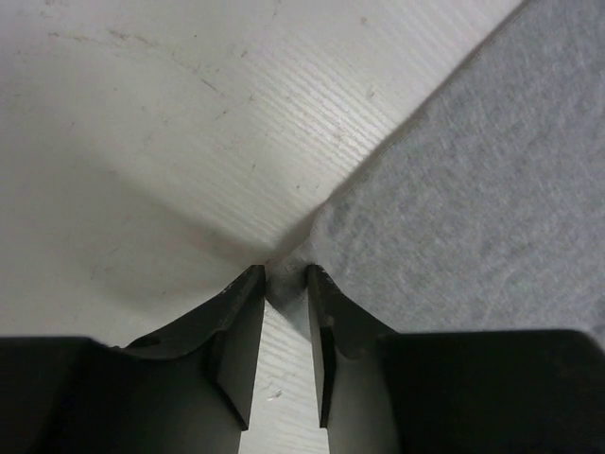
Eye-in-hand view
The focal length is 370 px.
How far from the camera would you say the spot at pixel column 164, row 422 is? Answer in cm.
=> 5.4 cm
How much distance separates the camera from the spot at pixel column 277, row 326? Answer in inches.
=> 6.5 in
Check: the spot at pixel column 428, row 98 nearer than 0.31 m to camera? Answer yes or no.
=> Yes
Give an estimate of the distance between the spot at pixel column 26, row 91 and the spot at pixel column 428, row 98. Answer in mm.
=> 144 mm
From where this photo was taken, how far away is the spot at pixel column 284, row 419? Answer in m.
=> 0.182 m
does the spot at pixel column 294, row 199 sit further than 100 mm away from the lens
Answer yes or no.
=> Yes
